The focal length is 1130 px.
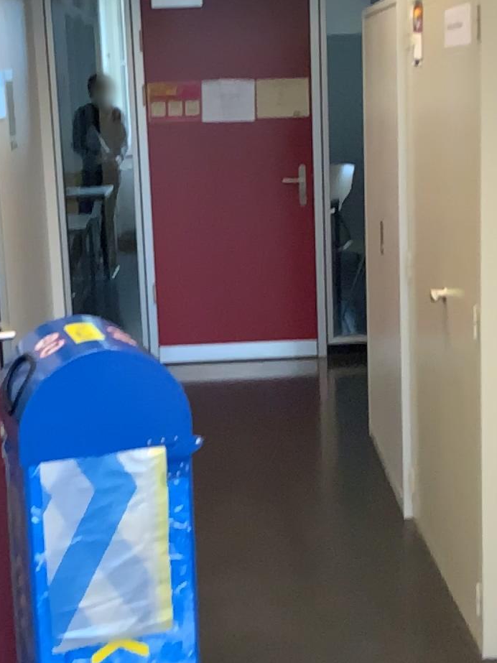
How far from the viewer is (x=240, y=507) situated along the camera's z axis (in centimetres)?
430

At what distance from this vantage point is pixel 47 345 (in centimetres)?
254

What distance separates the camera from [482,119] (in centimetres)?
290

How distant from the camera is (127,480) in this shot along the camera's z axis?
8.07ft

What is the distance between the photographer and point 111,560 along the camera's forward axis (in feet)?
8.16

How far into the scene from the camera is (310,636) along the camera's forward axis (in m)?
3.33

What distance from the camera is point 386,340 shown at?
4.47 meters

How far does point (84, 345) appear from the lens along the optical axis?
7.95 ft

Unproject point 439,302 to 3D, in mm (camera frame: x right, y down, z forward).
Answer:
(628, -96, 3730)

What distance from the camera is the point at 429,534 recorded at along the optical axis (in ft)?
13.0
